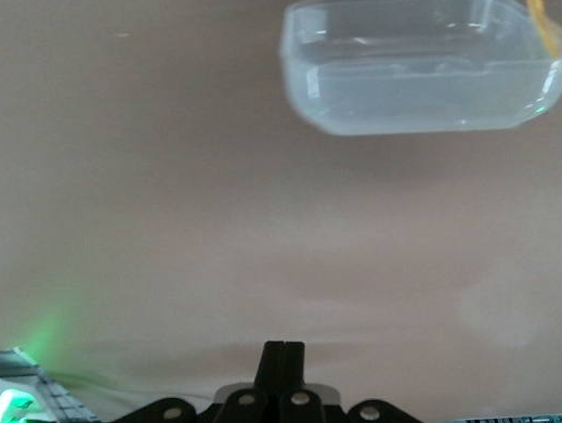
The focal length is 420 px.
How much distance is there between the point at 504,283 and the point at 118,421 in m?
0.405

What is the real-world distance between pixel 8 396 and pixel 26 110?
1.393 ft

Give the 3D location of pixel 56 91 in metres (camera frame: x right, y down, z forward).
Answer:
(-0.147, -0.079, 0.284)

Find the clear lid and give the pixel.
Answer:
(427, 63)

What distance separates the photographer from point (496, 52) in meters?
0.238

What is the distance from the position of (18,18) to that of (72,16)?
3.1 cm

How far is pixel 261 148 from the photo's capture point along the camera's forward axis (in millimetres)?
309

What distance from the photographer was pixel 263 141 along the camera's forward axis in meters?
0.305

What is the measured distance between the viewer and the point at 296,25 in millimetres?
241

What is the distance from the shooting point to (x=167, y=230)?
37.3cm

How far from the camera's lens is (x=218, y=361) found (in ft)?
1.762

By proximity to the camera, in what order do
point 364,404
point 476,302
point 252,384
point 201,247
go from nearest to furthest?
point 364,404, point 252,384, point 201,247, point 476,302

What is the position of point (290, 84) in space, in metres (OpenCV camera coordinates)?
(0.007, -0.082, 0.271)

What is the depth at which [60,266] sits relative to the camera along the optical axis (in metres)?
0.412

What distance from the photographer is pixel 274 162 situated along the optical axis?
318mm

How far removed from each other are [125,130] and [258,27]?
0.122 m

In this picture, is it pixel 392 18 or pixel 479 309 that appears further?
pixel 479 309

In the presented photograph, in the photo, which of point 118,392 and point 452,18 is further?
point 118,392
